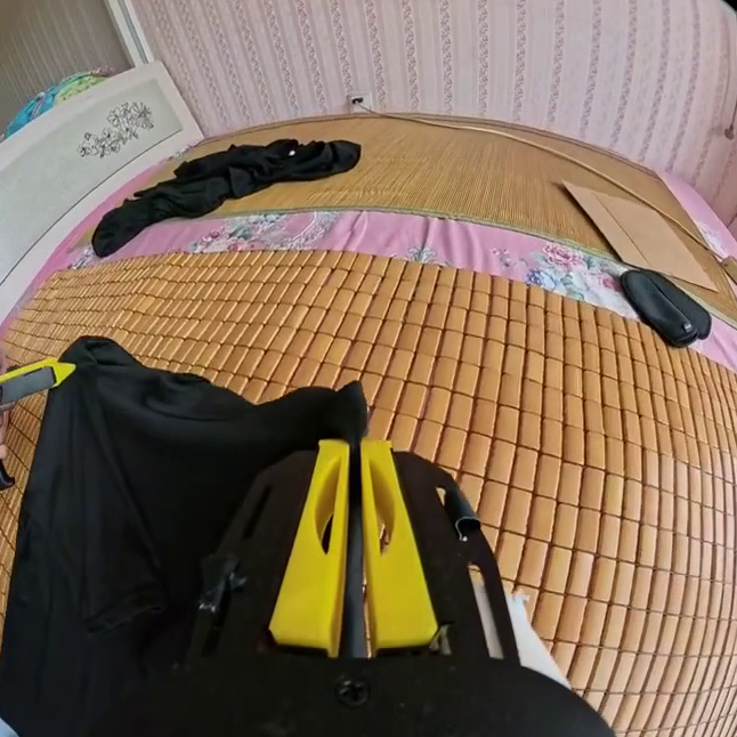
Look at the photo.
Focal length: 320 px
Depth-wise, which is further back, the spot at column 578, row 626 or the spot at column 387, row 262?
The spot at column 387, row 262
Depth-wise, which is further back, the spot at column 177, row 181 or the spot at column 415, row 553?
The spot at column 177, row 181
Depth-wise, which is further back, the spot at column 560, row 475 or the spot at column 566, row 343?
The spot at column 566, row 343
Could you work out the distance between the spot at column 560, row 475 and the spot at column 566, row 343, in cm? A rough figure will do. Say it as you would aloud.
Eighteen centimetres
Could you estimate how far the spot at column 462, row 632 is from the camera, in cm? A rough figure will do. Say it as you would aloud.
Five centimetres
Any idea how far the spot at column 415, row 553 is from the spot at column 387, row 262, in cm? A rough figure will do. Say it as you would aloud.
Forty-seven centimetres
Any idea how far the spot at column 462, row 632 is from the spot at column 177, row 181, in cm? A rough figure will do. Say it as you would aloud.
One hundred nine centimetres
